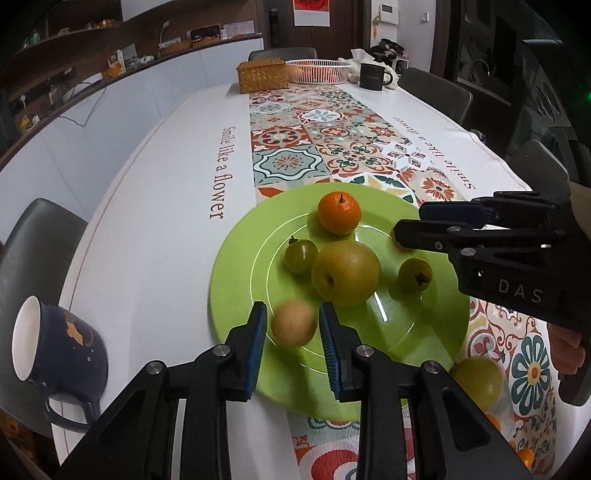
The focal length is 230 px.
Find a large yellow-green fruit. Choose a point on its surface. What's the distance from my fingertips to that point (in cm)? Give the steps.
Where the fingertips would meet: pixel (292, 310), depth ≈ 13.1 cm
Large yellow-green fruit: pixel (345, 273), depth ≈ 14.1 cm
Forward = object depth − fingertip depth = 14.1 − 13.1 = 1.0 cm
Right of the fingertips ≈ 3.4 cm
Down from the fingertips ≈ -2.0 cm
Total distance = √(forward² + right² + down²) = √(1.0² + 3.4² + (-2.0)²) = 4.1 cm
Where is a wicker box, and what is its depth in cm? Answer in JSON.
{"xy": [262, 76], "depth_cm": 55.2}
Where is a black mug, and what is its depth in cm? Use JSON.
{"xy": [373, 76], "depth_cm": 56.2}
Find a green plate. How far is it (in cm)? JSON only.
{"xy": [240, 277], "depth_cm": 17.8}
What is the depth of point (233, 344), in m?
0.08
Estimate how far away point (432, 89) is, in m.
0.54
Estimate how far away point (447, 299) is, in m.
0.15
